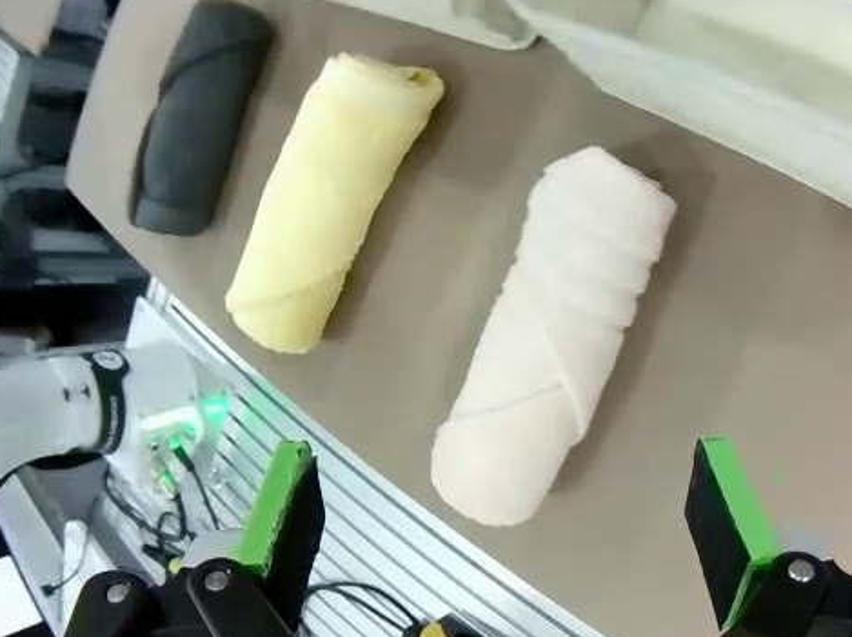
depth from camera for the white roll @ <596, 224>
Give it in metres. 0.328 metres
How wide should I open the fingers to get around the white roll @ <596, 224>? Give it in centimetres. 7.1 centimetres
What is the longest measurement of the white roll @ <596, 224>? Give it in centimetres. 21.2 centimetres
